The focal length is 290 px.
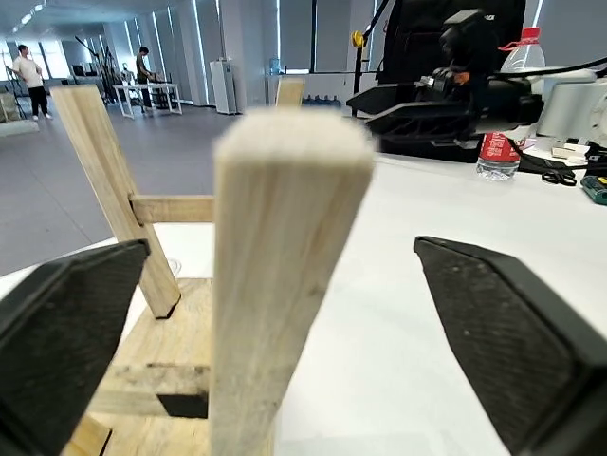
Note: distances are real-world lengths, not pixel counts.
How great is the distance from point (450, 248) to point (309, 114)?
0.06m

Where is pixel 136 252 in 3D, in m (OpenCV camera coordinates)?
(-0.052, 0.003, 0.090)

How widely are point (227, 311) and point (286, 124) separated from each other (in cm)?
3.3

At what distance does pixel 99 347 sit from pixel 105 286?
0.01 metres

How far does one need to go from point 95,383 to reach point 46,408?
1.5 cm

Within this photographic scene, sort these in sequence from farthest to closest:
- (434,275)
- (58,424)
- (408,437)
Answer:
(408,437)
(434,275)
(58,424)

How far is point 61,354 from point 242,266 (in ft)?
0.16

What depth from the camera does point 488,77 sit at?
259 millimetres

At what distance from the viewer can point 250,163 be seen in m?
0.04

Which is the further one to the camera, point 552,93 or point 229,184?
point 552,93

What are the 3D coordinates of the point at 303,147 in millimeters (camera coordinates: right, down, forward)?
(0, -11, 35)

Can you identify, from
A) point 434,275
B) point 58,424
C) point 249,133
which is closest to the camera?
point 249,133

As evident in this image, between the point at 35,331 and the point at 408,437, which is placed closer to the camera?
the point at 35,331

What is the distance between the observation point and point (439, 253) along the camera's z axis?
8.3 cm

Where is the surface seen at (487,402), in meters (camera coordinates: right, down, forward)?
(0.041, 0.036, 0.064)

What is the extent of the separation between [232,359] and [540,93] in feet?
1.13

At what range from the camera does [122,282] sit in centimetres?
8.2

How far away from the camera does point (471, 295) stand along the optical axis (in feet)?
0.22

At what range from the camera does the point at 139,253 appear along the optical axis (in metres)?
0.09

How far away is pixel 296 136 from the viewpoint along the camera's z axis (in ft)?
0.12

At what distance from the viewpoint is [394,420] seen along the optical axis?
0.21 meters

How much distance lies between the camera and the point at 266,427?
0.09m

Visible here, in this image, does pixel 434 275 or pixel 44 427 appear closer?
pixel 44 427
